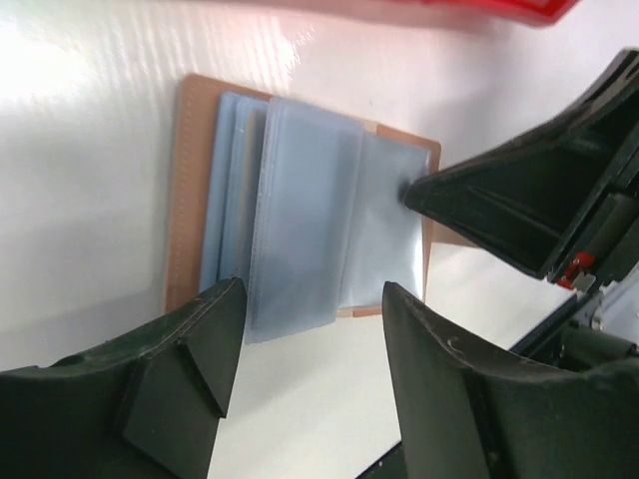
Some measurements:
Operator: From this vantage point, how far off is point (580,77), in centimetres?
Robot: approx. 33 centimetres
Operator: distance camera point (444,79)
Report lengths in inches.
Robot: approx. 9 inches
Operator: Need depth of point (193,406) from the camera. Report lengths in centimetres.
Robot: approx. 9 centimetres
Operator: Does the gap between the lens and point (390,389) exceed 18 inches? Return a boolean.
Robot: false
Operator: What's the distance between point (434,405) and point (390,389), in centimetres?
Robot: approx. 20 centimetres
